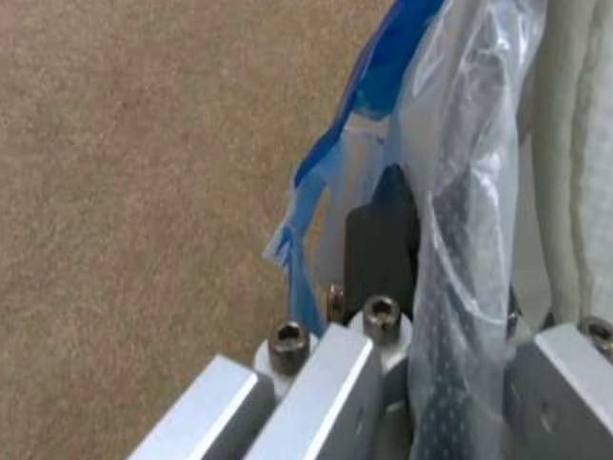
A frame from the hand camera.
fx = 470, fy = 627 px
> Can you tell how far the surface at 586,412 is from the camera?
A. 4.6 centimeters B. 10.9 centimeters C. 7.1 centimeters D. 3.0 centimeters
C.
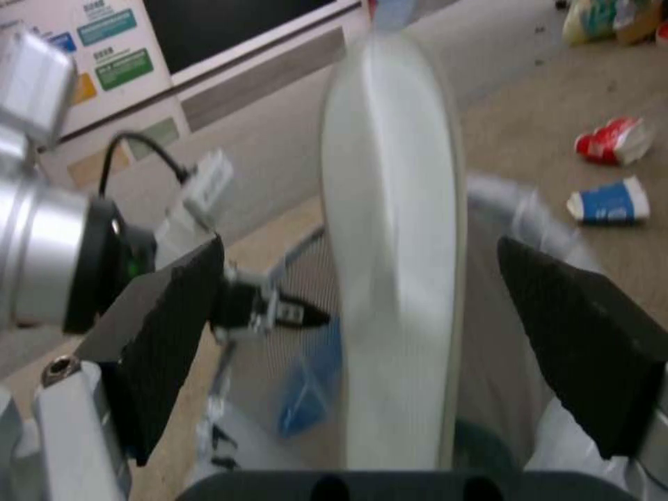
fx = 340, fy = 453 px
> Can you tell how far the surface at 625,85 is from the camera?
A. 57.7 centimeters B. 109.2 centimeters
B.
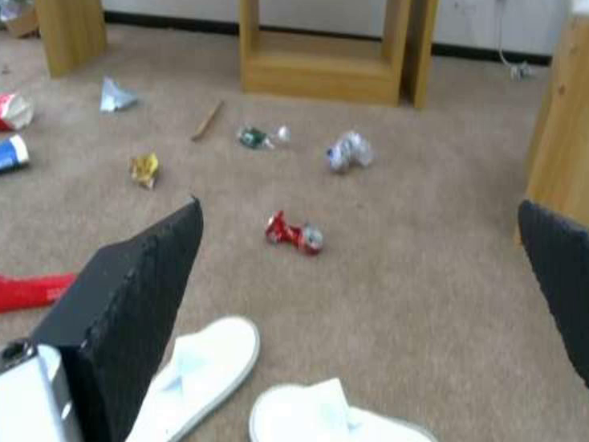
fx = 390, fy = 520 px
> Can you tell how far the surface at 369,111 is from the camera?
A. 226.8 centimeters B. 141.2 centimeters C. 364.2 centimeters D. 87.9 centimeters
B.
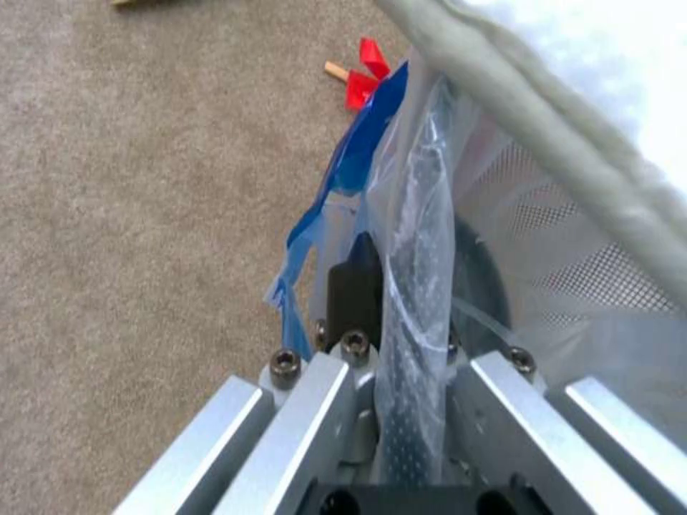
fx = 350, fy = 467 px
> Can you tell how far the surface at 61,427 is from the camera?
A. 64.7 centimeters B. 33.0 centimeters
B.
